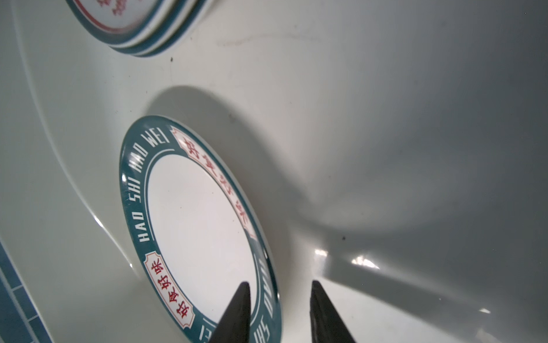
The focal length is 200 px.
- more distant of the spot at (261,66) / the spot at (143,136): The spot at (143,136).
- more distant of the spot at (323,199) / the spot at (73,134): The spot at (73,134).
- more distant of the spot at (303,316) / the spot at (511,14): The spot at (303,316).
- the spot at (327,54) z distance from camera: 66 mm.
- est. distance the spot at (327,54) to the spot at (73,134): 198 mm.
